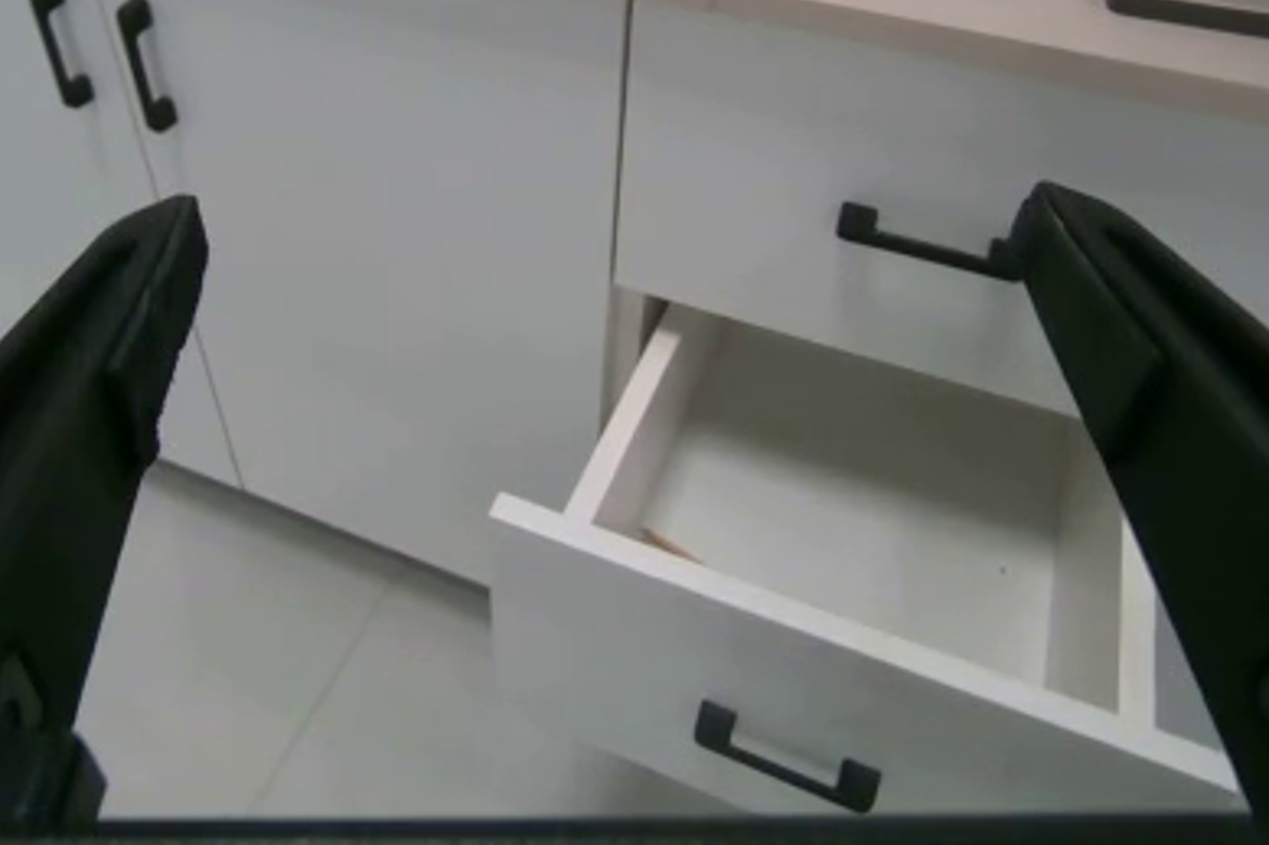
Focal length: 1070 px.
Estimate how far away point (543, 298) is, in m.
0.734
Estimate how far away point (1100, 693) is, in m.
0.579
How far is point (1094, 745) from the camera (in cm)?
48.7
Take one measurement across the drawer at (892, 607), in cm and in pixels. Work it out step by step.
Real size ≈ 35.2 cm
Endpoints: (503, 497), (1153, 682)
Apparent size = √((1153 - 503)² + (682 - 497)²) = 676 px
